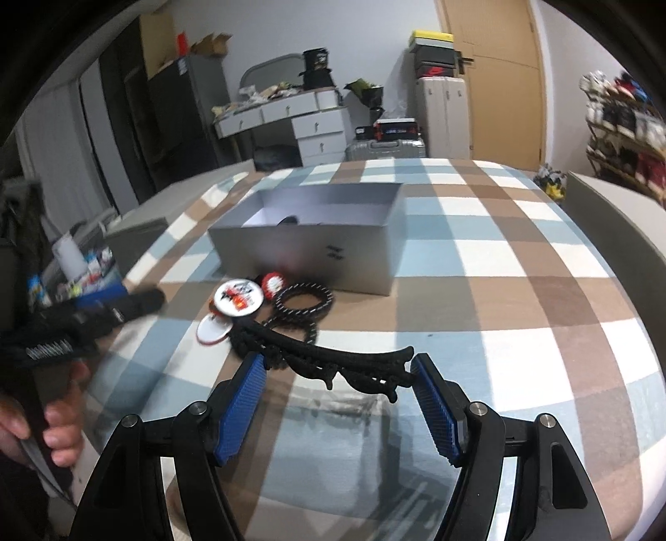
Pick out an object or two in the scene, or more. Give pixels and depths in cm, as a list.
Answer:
- long black hair clip (333,361): 11.4 cm
- open grey box (308,241): 19.8 cm

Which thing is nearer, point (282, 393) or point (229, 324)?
point (282, 393)

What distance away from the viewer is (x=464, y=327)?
0.559ft

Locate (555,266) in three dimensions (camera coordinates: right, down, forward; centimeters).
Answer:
(22.4, -2.4, 19.5)

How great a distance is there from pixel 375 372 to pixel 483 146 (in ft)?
7.672

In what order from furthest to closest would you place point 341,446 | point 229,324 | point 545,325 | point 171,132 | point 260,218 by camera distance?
point 171,132 → point 260,218 → point 229,324 → point 545,325 → point 341,446

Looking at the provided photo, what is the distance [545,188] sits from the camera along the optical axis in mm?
1173

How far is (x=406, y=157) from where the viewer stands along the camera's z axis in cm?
129.4

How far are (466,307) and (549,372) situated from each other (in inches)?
3.34

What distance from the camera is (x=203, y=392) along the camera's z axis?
0.162 metres

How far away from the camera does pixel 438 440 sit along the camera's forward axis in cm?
7.2

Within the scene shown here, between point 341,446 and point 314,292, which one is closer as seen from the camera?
point 341,446

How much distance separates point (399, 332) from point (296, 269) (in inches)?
4.13

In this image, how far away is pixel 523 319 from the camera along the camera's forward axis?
162 millimetres

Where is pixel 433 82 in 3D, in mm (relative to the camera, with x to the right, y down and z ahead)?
(559, -1240, 1087)

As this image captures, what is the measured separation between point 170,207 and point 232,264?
13.86 inches

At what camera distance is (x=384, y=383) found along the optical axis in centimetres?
11.1

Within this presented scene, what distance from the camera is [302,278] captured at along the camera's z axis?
0.752 feet
